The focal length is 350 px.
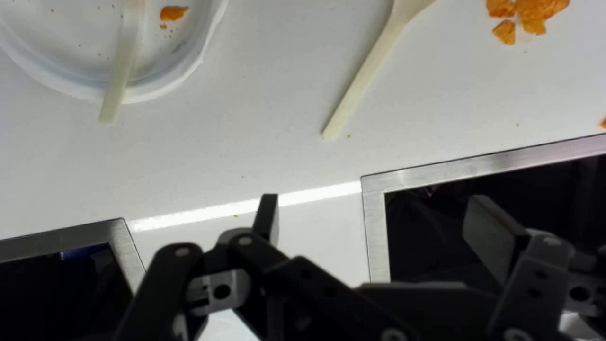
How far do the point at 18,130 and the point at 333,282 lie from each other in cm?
25.8

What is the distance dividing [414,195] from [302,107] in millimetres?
120

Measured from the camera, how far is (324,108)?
250mm

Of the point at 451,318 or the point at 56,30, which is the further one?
the point at 56,30

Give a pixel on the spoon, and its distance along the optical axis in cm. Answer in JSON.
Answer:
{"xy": [365, 78], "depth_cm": 24.3}

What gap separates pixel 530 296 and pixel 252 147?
0.203m

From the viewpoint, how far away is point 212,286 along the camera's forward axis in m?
0.112

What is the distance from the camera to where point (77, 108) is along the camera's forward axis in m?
0.236

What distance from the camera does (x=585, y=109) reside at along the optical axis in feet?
0.869

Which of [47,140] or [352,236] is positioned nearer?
[47,140]

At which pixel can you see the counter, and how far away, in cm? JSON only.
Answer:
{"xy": [265, 133], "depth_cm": 25.4}

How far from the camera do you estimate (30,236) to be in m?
0.268

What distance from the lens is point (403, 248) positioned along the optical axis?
1.008 feet

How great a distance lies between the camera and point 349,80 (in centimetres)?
24.4

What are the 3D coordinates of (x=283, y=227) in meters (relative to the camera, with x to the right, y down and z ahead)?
(-0.018, 0.046, 0.286)

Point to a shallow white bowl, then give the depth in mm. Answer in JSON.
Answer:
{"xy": [189, 66], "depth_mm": 215}

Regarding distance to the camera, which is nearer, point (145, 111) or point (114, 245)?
point (145, 111)

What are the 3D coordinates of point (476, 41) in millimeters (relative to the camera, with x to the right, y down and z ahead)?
(117, -90, 239)

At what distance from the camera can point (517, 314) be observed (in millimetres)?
75

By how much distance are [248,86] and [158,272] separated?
0.548 feet

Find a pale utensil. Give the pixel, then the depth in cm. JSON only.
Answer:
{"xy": [119, 78], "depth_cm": 21.3}
